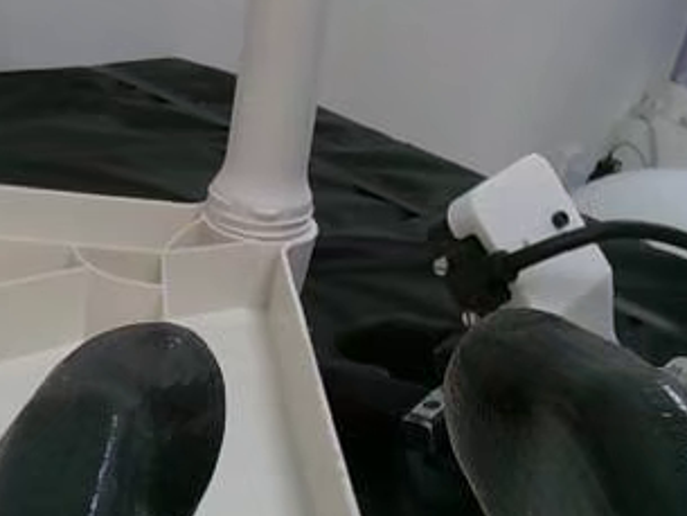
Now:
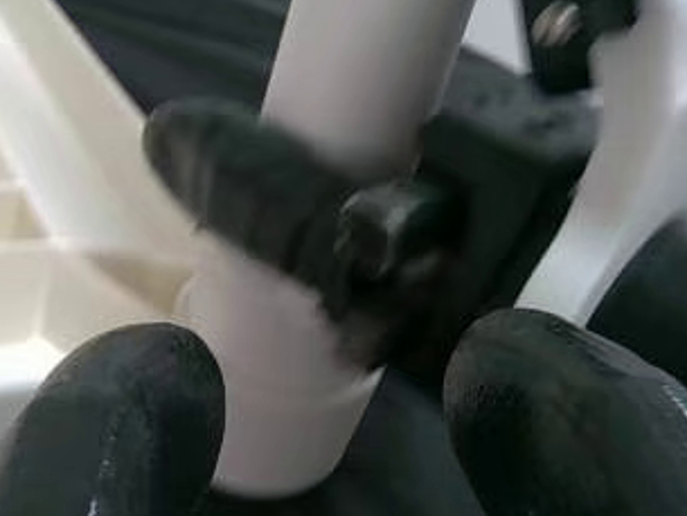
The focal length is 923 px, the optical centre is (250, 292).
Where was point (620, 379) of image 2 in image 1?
on the gripper
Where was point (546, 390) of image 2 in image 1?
on the gripper
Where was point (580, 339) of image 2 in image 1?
on the gripper
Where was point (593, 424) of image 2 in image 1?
on the gripper
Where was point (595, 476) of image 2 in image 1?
on the gripper
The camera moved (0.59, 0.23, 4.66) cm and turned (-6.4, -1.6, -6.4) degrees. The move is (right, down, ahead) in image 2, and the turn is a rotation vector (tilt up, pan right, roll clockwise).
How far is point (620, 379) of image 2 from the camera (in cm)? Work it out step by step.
In image 1: it moves with the camera, so can't triangulate
Depth by eye ≈ 7.3 cm
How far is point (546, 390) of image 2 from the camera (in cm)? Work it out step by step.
In image 1: it moves with the camera, so can't triangulate
Depth by eye ≈ 7.3 cm
